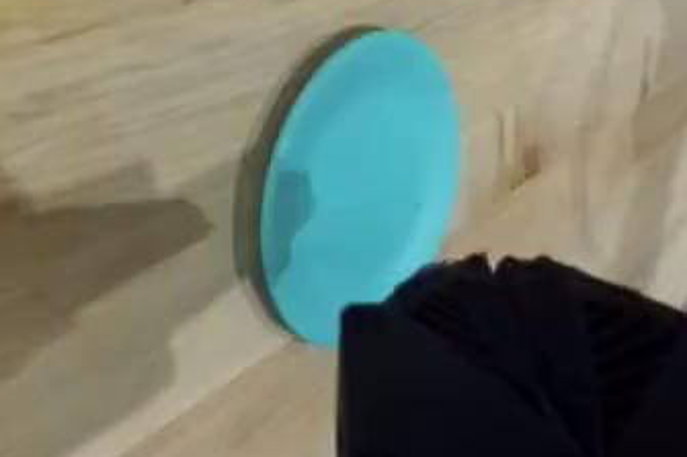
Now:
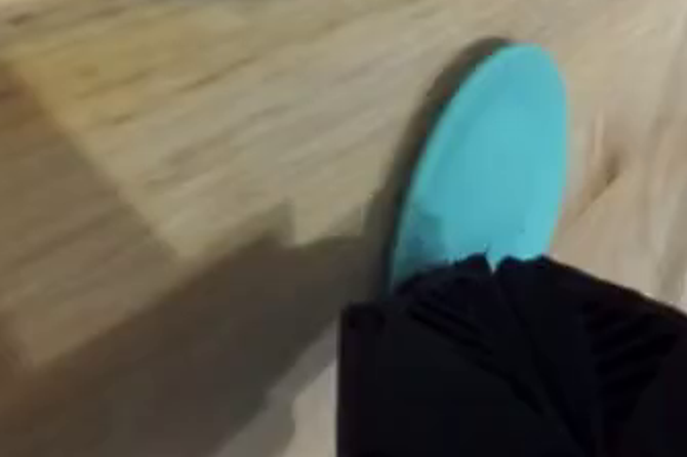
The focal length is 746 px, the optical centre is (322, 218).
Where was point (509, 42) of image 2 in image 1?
[381, 30]
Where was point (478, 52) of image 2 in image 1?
[345, 37]
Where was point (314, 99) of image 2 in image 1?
[174, 62]
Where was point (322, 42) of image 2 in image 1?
[179, 14]
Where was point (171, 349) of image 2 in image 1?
[41, 258]
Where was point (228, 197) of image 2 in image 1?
[91, 136]
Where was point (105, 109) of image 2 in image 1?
out of view
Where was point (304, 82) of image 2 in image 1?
[162, 47]
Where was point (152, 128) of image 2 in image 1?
[12, 69]
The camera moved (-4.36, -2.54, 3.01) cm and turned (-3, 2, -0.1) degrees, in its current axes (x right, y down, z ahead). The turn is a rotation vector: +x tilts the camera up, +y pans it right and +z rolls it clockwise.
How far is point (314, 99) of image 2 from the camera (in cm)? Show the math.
In image 1: (174, 62)
Lens distortion: small
Corrected for the turn = (174, 62) rotated by (3, -2, 0.1) degrees = (145, 19)
Shift in x = 145 - 314 = -169 px
Pixels from centre = 145 - 322 = -177 px
Depth = (focal length * move right - pixels from centre * move ahead) / shift = (746 * (-4.36) - (-177) * 3.01) / (-169) = (-3252.56 - (-532.77)) / (-169) = -2719.79 / (-169) = 16.1 cm
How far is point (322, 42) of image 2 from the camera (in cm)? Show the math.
In image 1: (179, 14)
Lens distortion: small
Corrected for the turn = (179, 14) rotated by (3, -2, 0.1) degrees = (150, -31)
Shift in x = 150 - 322 = -172 px
Pixels from centre = 150 - 322 = -172 px
Depth = (focal length * move right - pixels from centre * move ahead) / shift = (746 * (-4.36) - (-172) * 3.01) / (-172) = (-3252.56 - (-517.72)) / (-172) = -2734.84 / (-172) = 15.9 cm
